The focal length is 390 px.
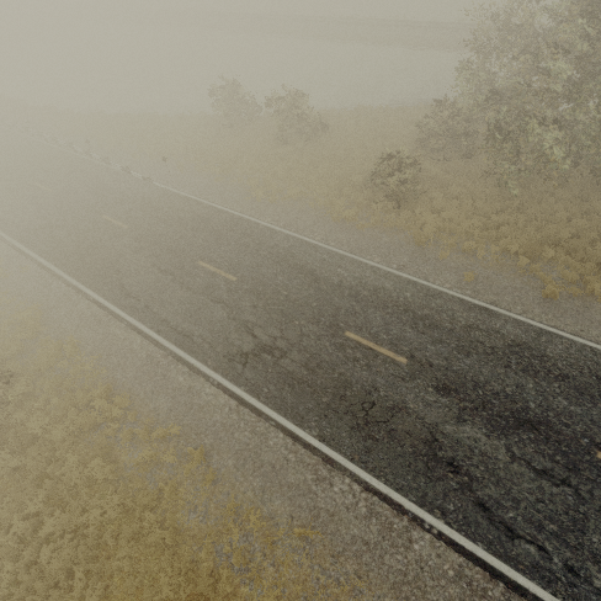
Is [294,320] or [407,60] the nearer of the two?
[294,320]

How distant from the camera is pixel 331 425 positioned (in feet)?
37.5

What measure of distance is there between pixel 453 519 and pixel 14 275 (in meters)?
20.1

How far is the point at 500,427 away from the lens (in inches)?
422

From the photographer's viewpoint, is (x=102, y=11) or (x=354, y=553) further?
(x=102, y=11)

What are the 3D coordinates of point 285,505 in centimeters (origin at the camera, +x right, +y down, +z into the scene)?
(-39, 524, 1035)

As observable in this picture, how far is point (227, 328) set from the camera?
1428 cm

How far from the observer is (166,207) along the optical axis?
20319mm

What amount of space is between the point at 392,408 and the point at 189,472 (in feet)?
19.6

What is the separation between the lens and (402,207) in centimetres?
1828

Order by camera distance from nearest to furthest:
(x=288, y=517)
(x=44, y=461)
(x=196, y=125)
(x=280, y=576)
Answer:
1. (x=280, y=576)
2. (x=288, y=517)
3. (x=44, y=461)
4. (x=196, y=125)

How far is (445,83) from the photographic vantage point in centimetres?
2884

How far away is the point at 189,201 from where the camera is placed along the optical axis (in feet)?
67.5

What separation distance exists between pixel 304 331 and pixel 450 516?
673 cm

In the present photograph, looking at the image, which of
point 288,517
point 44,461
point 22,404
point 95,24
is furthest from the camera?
point 95,24

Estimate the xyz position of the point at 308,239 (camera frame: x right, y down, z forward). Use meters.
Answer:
(0.36, -2.74, 17.32)

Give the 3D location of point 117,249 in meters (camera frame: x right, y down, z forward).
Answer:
(-8.48, -2.42, 18.25)

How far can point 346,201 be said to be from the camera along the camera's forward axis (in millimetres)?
19379

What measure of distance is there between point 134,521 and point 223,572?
2.85 meters

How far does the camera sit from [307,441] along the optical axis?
11.3 metres

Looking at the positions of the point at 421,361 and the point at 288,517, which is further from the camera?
the point at 421,361
